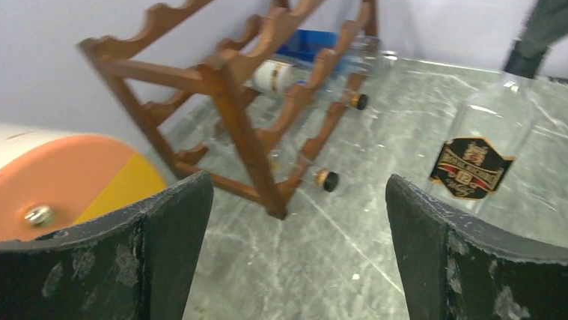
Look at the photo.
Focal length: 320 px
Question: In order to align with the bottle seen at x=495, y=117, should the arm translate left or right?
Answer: right

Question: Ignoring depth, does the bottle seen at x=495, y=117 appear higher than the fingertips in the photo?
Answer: yes

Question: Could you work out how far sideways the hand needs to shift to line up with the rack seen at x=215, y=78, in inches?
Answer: left: 3.4 inches

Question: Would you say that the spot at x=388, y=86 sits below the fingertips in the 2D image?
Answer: no

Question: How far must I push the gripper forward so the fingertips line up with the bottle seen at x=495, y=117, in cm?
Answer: about 12.2 centimeters

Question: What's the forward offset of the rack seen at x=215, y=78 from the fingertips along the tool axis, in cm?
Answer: about 15.9 centimeters

